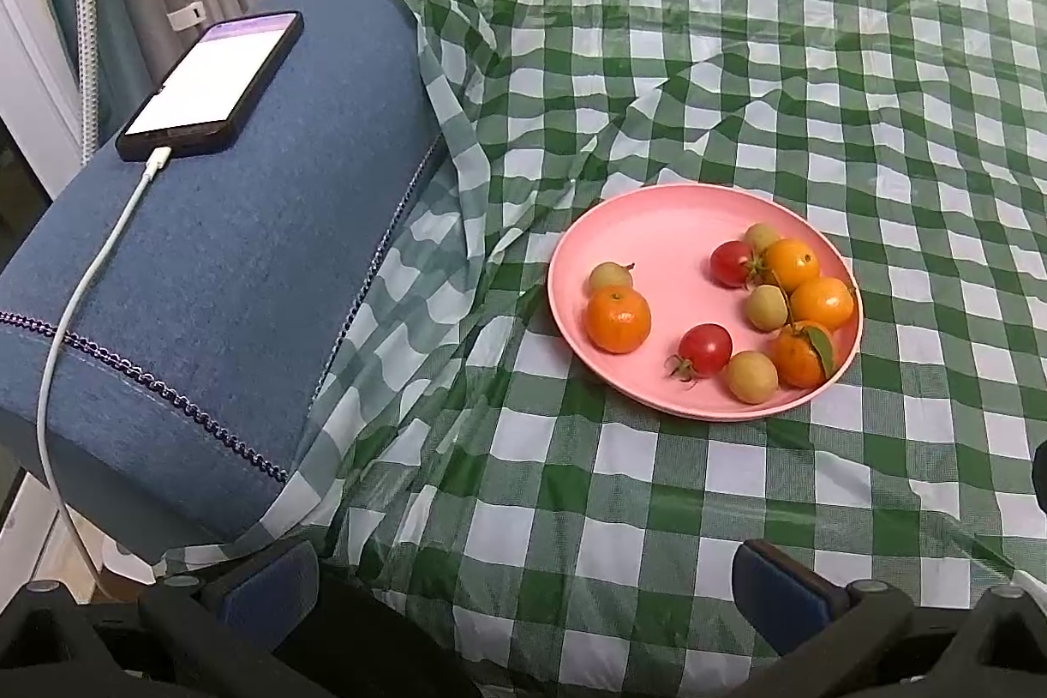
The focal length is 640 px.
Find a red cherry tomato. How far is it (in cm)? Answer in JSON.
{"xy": [705, 348], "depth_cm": 35.0}
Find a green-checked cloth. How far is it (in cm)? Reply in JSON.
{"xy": [948, 39], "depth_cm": 49.2}
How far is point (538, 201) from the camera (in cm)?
46.3
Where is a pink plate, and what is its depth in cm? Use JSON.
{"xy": [667, 228], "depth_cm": 43.4}
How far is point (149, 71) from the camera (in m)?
0.68
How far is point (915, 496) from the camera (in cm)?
30.4
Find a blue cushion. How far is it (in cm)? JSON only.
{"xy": [229, 290], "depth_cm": 27.4}
